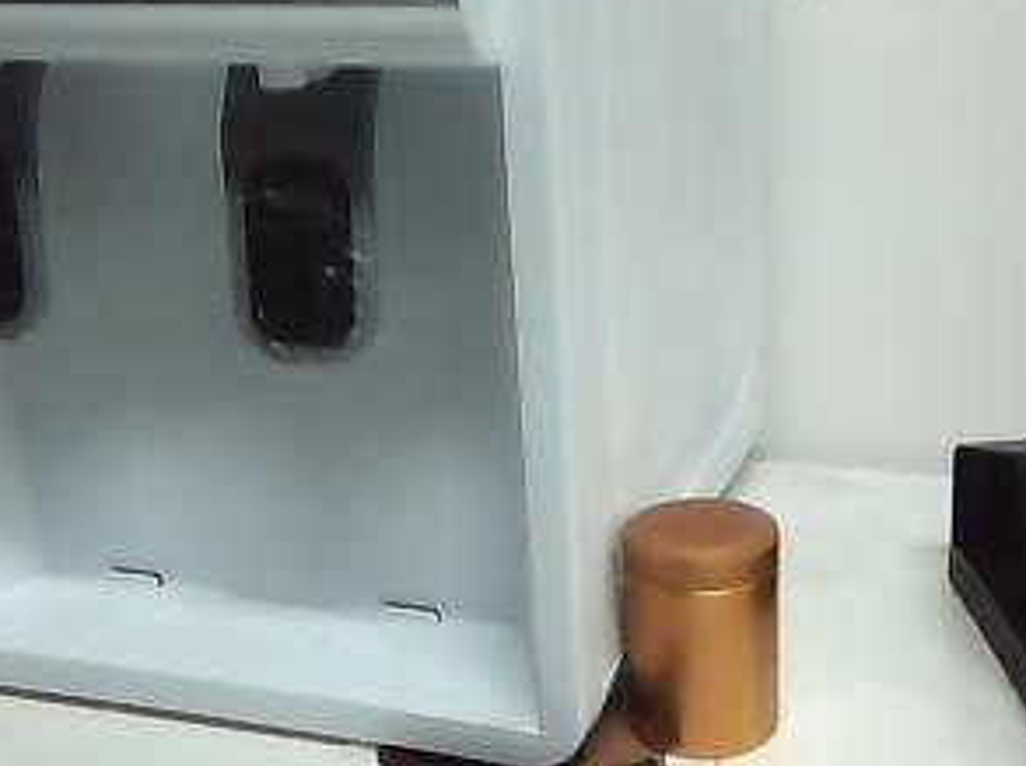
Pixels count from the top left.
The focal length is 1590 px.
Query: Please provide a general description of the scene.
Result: A pale, open-fronted compartment with dark, rounded shapes on its back wall occupies the left side of the view. A copper-coloured cylinder with a lid stands beside it on a white surface. Part of a black object is visible at the right edge, and the background is a plain, light wall.
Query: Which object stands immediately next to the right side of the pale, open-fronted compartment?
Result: The copper-coloured canister.
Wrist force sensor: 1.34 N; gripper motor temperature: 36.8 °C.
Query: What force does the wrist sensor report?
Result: 1.34 N.
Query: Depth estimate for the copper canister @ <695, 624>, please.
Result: Around 45.2 centimeters.
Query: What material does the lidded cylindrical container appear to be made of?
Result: It appears to be made of metal.
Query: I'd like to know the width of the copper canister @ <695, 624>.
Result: Something like 4.7 centimeters.
